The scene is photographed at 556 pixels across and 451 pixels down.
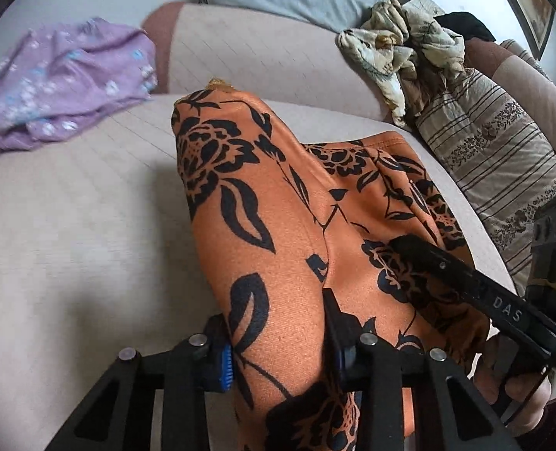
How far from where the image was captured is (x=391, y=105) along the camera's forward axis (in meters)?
0.60

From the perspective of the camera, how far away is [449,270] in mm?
125

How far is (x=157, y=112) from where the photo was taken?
34.8cm

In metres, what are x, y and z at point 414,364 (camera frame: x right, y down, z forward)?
(0.049, 0.049, 0.064)

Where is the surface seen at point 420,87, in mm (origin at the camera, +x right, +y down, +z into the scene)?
(454, -449, 566)

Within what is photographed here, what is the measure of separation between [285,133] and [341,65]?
0.50 meters

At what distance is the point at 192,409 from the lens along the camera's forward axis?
45 mm

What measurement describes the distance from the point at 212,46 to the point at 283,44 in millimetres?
165

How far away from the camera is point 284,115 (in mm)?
448

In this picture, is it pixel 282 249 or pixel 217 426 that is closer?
pixel 282 249

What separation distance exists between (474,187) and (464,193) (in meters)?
0.04

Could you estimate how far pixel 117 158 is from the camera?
0.836 feet

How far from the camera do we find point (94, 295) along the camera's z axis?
0.504 ft

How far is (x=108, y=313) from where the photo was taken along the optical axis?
5.89 inches

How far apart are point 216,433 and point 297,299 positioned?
0.14m

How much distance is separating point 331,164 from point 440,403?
20.0 centimetres

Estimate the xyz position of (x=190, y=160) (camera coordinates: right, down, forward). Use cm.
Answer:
(-4.9, -3.7, 12.4)

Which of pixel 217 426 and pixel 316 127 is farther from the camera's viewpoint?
pixel 316 127

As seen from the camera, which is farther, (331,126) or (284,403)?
(331,126)

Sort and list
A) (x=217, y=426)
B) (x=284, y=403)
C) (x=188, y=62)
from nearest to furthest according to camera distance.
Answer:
(x=284, y=403), (x=217, y=426), (x=188, y=62)

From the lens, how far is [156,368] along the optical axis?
0.207 ft

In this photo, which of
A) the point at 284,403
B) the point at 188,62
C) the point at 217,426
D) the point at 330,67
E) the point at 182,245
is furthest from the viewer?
the point at 330,67

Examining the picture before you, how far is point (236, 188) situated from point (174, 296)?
0.418ft
